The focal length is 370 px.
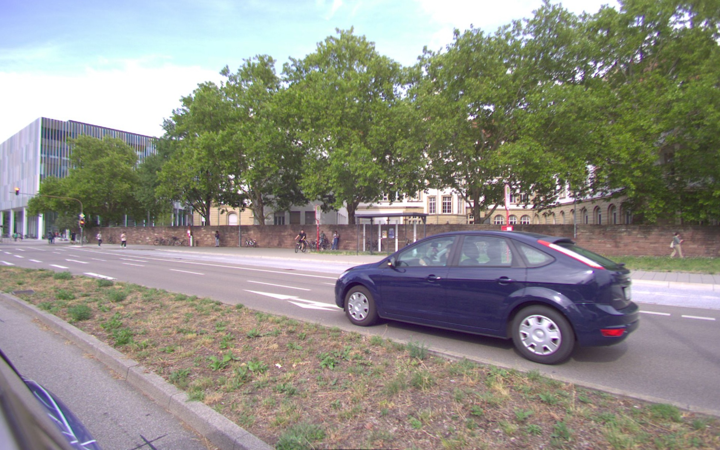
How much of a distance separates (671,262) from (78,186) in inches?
2456

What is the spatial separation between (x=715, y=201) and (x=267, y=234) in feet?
111

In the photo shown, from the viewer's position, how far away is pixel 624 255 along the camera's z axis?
12.1 ft

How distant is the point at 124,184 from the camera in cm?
5349

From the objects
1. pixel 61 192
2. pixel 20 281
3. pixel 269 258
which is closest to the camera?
pixel 20 281

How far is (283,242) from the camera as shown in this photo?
35.7 m

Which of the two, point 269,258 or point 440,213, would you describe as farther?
point 440,213

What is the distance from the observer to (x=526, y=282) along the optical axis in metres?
4.18

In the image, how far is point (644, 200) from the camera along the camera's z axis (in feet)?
91.7

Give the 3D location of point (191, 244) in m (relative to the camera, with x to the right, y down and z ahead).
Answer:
(-17.59, 2.18, 40.49)

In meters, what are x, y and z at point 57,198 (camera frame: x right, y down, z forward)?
(-39.55, -3.23, 49.82)

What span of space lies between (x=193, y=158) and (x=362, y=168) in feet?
56.4

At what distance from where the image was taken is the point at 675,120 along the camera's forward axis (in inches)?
833

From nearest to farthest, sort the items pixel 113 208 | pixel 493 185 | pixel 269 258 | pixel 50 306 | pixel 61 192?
pixel 50 306 → pixel 269 258 → pixel 493 185 → pixel 61 192 → pixel 113 208

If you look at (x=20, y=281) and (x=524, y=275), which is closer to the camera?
(x=524, y=275)

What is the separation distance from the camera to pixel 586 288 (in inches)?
150

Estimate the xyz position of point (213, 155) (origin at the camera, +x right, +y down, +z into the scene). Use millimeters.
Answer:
(-11047, -5253, 29407)

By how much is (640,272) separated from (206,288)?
9.71 m

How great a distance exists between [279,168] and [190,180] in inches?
465

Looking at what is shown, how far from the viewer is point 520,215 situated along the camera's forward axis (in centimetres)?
6407

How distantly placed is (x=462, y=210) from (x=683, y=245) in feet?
111

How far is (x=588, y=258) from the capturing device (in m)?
3.98

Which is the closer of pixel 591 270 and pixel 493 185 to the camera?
pixel 591 270
